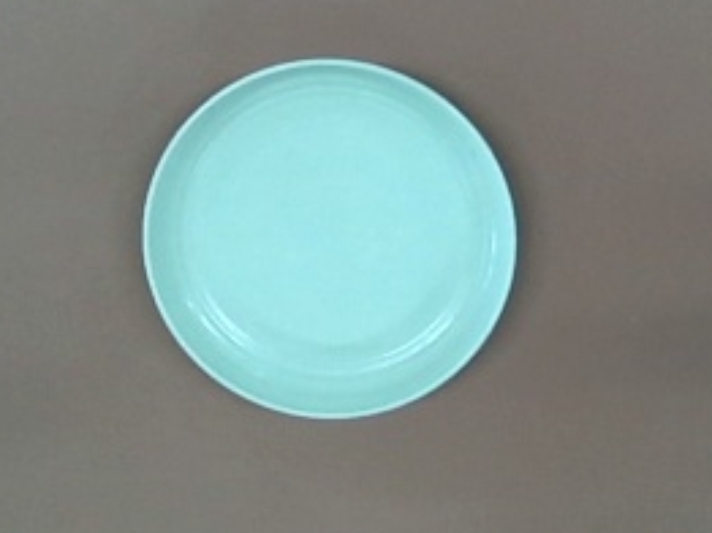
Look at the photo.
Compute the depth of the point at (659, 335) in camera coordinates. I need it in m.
It's 0.590 m away.

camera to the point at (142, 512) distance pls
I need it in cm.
It's about 64.1 cm away.

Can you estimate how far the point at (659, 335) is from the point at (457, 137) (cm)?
Looks like 16.4 cm.

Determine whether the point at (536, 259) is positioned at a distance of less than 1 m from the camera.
Yes.

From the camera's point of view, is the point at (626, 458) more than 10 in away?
Yes.

